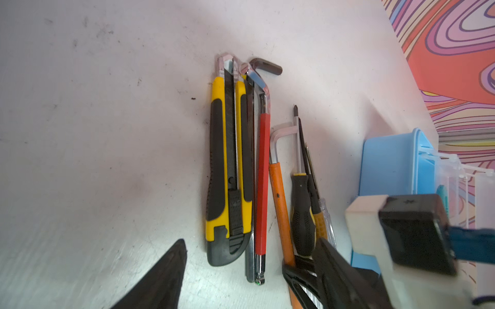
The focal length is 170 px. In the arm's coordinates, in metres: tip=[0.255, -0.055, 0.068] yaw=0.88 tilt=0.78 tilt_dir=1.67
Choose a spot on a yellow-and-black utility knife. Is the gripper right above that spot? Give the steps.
Yellow-and-black utility knife: at (229, 203)
Going straight down, the gripper lands at: (211, 225)
Offset right in the picture ≈ 0.014 m
Offset up in the picture ≈ 0.014 m
Picture right, in the arm's axes = (cos(yaw), sin(yaw)) = (cos(0.88), sin(0.88)) = (0.637, 0.771)
Picture up, in the arm's axes = (-sin(yaw), cos(yaw)) = (-0.771, 0.637)
Move = offset right × picture right + offset up × picture up = 0.014 × (0.637, 0.771) + 0.014 × (-0.771, 0.637) = (-0.002, 0.020) m
Target = tip + move = (0.255, -0.055) + (-0.002, 0.020) = (0.253, -0.035) m
Distance to move = √((-0.002)² + 0.020²) = 0.02010 m
Lined up (within 0.02 m)? 0.02010 ≥ 0.02, so no
